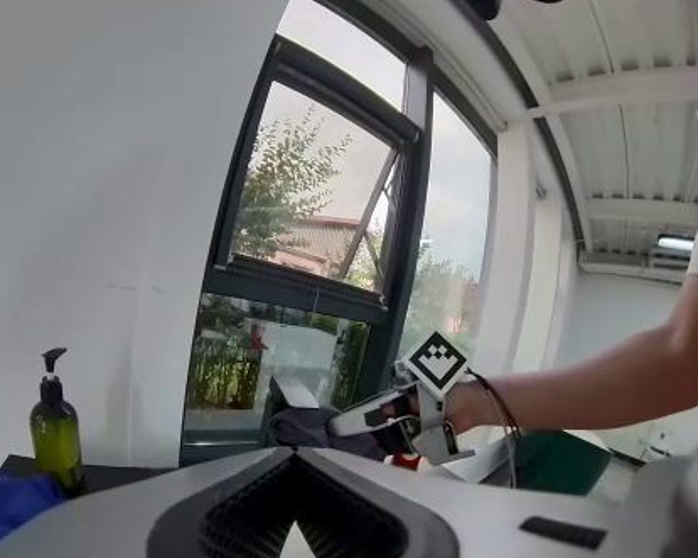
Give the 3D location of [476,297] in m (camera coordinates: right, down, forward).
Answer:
(0.925, 0.111, 1.821)

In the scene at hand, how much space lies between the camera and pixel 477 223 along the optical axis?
179.5cm

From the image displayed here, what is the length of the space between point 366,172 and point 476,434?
5.210ft

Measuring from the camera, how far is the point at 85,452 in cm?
22.2

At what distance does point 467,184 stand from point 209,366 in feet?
6.065

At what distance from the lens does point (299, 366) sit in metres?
0.945

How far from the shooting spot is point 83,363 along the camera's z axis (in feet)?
0.821

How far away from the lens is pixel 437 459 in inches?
10.27

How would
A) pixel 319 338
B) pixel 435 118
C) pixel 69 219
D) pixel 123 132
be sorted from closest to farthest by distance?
pixel 69 219
pixel 123 132
pixel 319 338
pixel 435 118

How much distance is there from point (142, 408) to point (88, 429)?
0.357 feet

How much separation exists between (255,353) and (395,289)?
2.008 ft

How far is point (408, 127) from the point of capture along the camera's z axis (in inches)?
43.66

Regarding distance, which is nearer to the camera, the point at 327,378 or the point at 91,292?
the point at 91,292

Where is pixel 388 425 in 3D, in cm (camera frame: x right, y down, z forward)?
(5.3, 17.2, 27.5)

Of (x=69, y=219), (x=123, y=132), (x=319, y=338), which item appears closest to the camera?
(x=69, y=219)

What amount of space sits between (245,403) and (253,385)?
0.281 ft

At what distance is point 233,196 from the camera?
668 millimetres

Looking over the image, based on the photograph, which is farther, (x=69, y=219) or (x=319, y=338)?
(x=319, y=338)

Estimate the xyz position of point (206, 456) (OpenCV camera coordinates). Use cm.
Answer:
(-45.6, 58.4, 62.1)

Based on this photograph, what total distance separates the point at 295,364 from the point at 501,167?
182.5 centimetres

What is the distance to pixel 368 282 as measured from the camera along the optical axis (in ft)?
3.544

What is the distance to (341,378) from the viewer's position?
1.065 m

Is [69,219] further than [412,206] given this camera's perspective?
No
